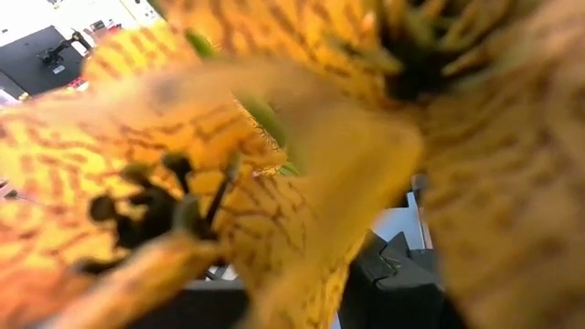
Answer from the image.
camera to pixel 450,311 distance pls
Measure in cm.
About 3.7 centimetres.
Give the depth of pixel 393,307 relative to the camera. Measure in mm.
About 48 millimetres.
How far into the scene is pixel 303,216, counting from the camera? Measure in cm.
About 6.8 centimetres.
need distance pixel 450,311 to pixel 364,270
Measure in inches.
About 1.1 inches.
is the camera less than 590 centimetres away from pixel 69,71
Yes.
